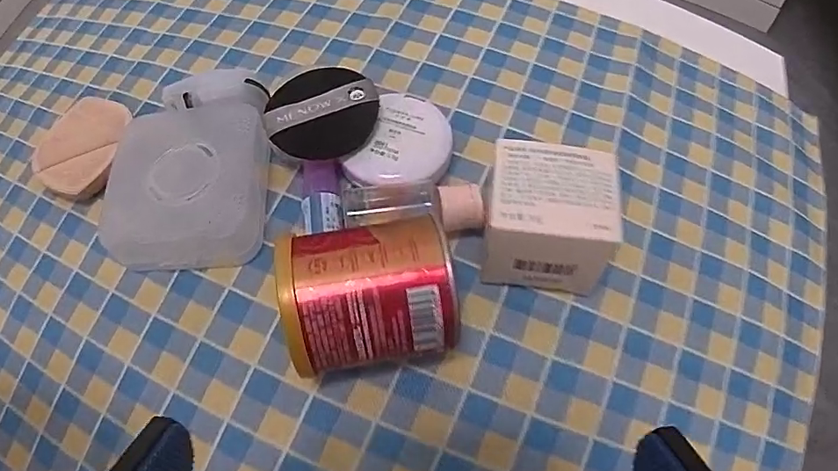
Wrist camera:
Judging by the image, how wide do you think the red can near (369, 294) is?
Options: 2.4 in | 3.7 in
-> 2.4 in
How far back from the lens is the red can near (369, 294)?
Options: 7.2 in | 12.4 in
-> 7.2 in
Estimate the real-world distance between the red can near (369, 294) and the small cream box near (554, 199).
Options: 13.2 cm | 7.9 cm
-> 7.9 cm
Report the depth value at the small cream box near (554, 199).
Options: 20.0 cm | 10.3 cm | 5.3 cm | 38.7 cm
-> 20.0 cm
